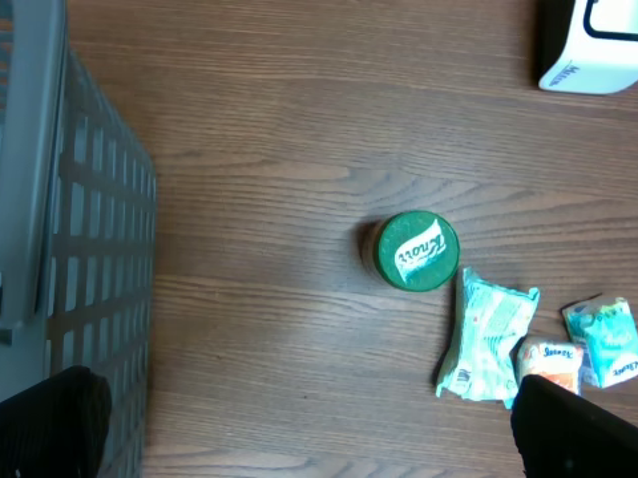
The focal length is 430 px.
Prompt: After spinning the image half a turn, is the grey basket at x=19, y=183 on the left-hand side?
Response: no

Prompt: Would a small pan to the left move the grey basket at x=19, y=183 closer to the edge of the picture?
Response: no

